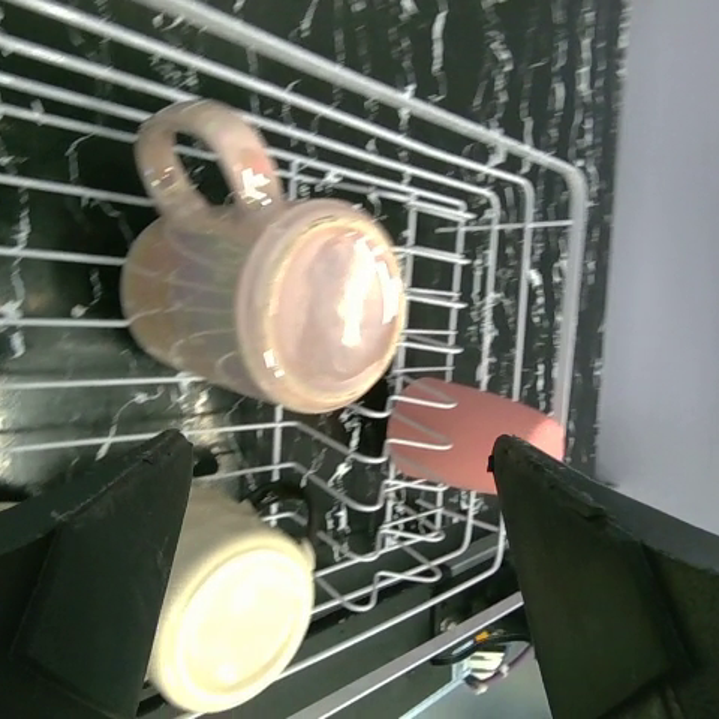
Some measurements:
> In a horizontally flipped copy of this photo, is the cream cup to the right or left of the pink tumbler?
right
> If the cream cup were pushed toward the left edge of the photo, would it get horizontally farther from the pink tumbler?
yes
